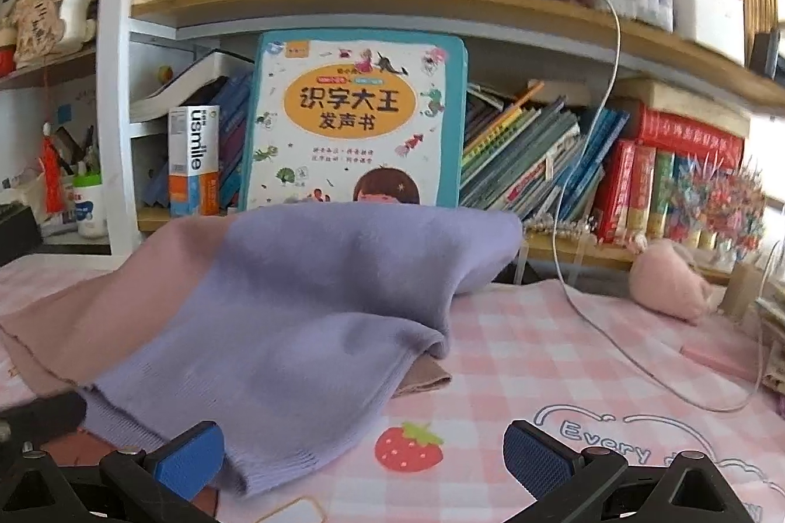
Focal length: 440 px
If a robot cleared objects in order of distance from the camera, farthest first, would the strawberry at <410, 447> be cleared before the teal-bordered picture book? No
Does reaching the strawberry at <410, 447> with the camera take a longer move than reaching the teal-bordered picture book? No
